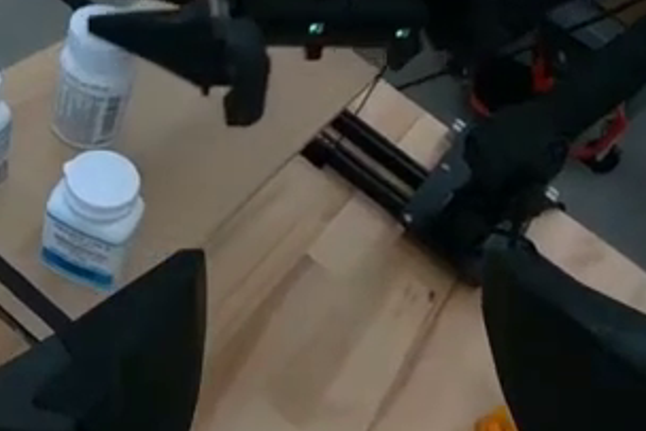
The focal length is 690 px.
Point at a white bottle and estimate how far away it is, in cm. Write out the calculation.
Position in the image: (92, 92)
Opposite edges: (61, 64), (131, 81)
Apparent size = √((131 - 61)² + (81 - 64)²) = 72 px
Real size ≈ 4.5 cm
Distance = focal length × real size / apparent size = 690 × 4.5 / 72 = 43.1 cm
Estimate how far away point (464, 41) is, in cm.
44.6
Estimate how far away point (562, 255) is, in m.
0.81
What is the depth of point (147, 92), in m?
0.54
